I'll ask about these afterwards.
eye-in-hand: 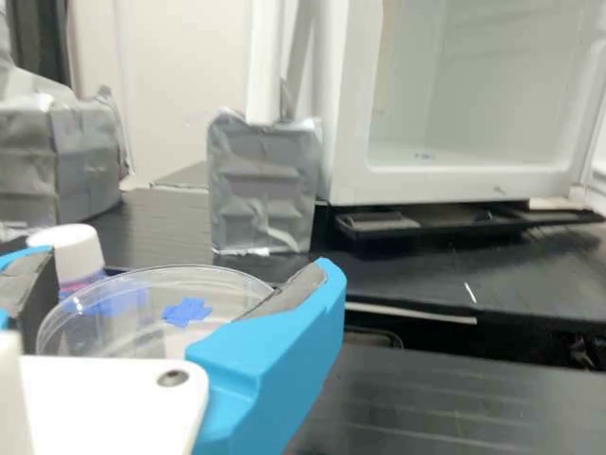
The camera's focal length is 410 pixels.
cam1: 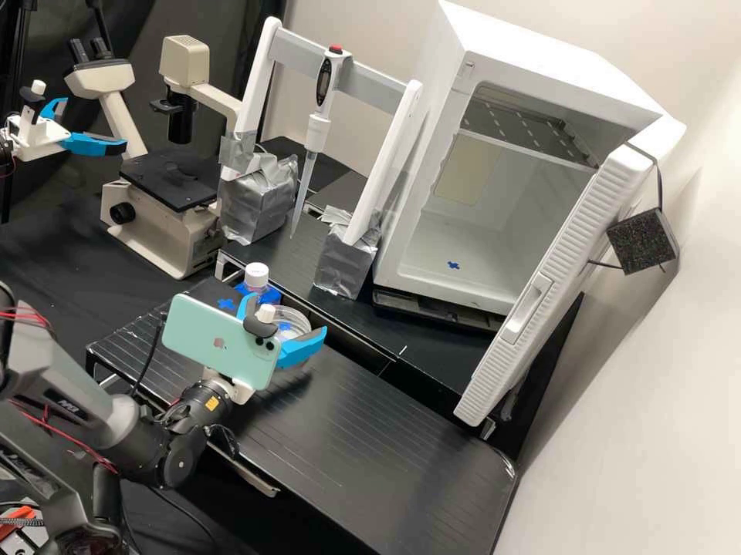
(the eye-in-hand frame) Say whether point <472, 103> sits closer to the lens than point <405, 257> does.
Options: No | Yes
No
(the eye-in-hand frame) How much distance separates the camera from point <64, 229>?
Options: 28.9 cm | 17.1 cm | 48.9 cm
28.9 cm
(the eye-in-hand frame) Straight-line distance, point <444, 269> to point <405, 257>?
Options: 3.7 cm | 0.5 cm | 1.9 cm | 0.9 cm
3.7 cm
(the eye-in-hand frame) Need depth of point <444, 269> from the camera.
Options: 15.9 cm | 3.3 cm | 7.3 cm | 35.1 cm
35.1 cm
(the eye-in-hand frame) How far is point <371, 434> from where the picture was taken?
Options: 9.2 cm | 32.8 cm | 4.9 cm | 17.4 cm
17.4 cm
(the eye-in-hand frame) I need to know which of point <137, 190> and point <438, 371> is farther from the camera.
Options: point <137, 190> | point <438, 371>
point <137, 190>
